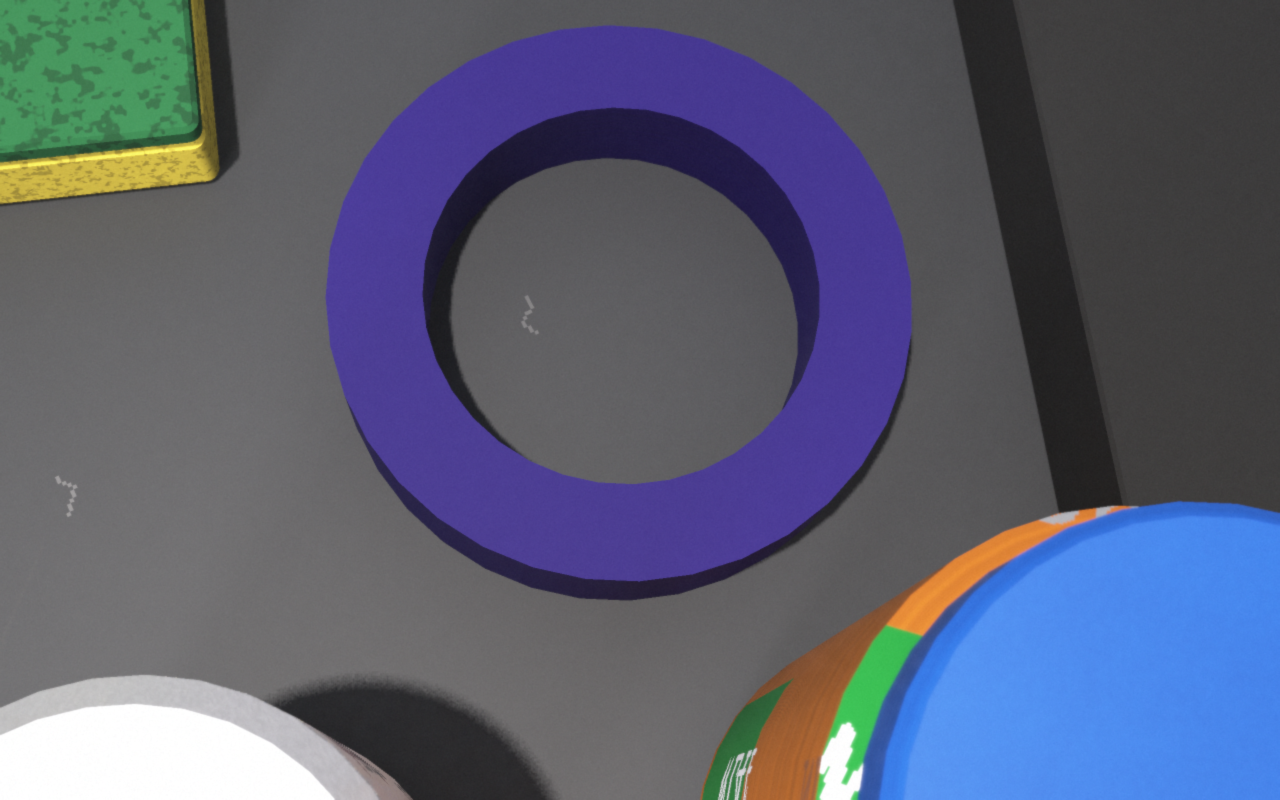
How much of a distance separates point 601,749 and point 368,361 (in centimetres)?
8.6

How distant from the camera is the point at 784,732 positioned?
21.8 centimetres

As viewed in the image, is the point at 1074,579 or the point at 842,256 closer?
the point at 1074,579

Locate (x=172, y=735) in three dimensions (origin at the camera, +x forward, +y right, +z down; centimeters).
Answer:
(19.0, -5.6, 4.0)

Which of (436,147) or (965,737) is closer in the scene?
(965,737)

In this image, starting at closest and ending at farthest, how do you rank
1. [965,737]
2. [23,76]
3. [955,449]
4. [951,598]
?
1. [965,737]
2. [951,598]
3. [23,76]
4. [955,449]

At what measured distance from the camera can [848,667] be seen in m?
0.192

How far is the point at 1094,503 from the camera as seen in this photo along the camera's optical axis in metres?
0.301

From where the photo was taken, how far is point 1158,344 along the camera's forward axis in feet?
0.972

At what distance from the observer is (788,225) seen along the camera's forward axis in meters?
0.316

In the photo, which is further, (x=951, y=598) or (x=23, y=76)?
(x=23, y=76)

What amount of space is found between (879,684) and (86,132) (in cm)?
19.6

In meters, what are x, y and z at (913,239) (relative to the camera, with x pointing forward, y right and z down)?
(0.335, 0.058, -0.034)

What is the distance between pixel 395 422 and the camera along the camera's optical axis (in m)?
0.290

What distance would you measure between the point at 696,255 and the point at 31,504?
14.1 cm

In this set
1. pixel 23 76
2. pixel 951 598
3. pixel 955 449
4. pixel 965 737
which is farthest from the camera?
pixel 955 449

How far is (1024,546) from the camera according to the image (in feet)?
0.613

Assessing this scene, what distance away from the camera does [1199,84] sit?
1.024ft

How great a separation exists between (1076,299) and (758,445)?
0.219ft

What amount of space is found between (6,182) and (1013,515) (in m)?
0.211

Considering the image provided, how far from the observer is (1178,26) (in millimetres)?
315

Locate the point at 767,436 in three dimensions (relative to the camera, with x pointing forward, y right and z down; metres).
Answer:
(0.295, 0.024, 0.007)

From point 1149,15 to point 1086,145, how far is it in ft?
0.107
